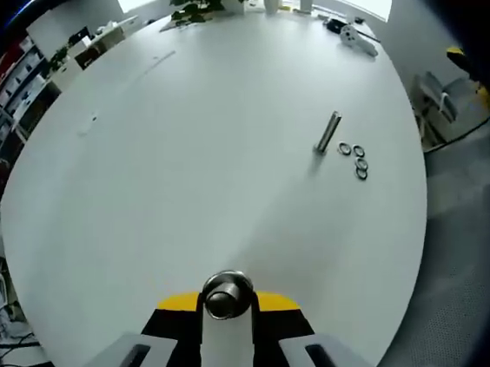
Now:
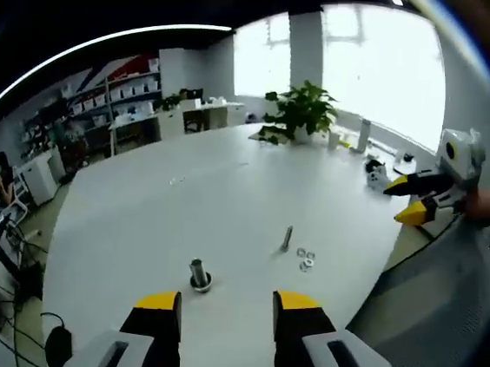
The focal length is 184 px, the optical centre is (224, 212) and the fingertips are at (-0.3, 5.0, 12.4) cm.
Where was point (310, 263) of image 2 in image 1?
[363, 163]
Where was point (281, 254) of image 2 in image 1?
[320, 161]
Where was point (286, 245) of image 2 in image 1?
[324, 144]
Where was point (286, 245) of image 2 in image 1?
[324, 146]
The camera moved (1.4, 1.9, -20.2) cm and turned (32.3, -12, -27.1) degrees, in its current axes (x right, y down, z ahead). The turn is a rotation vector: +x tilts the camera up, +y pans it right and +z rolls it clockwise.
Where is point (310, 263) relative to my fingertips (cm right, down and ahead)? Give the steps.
Same point in image 1: (363, 163)
Lens distortion: too large to triangulate
Depth by eye ≈ 31.0 cm
Right of the camera ≈ 16.1 cm
Down from the camera ≈ 9.6 cm
Offset = (right, down, depth) − fingertips = (16.1, 9.6, 31.0) − (-0.3, 5.0, 12.4) = (16.4, 4.6, 18.6) cm
If I closed now, would that point be between the fingertips? no
